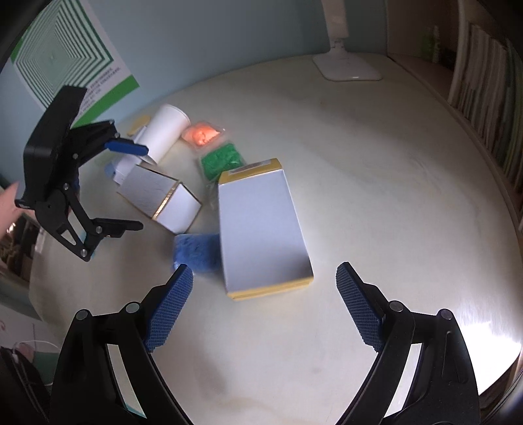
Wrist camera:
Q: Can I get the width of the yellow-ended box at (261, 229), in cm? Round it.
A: My estimate is 6cm.
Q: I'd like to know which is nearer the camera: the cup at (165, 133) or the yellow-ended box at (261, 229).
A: The yellow-ended box is closer to the camera.
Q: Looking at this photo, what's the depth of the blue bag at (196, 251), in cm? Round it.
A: Its depth is about 17cm.
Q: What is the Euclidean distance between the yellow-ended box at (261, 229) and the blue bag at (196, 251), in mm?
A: I get 68mm.
